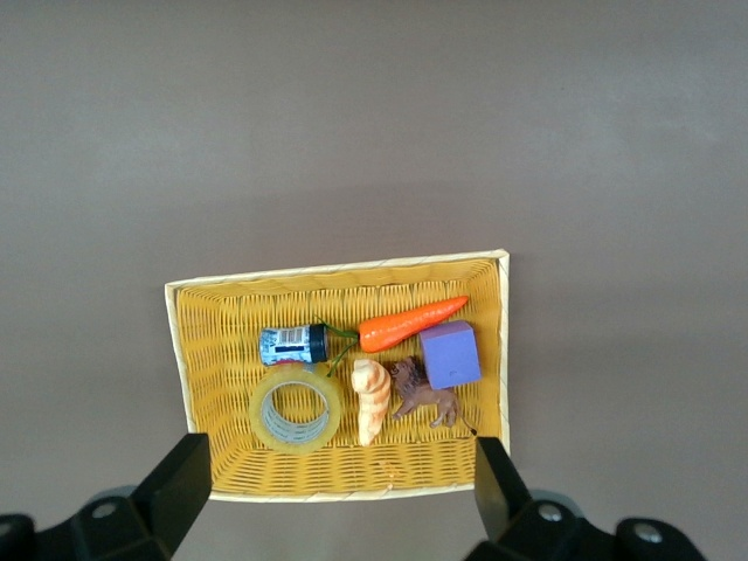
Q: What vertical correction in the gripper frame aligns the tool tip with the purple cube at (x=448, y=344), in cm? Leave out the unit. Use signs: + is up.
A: -5.3
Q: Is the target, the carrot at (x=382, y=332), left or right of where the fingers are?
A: right
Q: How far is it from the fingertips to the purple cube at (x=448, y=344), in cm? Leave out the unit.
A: 37.1
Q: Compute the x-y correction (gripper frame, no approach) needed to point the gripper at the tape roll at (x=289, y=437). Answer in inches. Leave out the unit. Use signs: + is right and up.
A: [-3.7, -7.1]
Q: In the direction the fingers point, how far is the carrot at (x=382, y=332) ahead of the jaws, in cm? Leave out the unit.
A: 38.2
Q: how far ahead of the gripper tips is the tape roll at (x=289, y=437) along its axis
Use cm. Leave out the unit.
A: 38.3
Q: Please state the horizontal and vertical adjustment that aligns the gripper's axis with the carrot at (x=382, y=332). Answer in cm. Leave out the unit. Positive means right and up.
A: [2.2, -4.5]
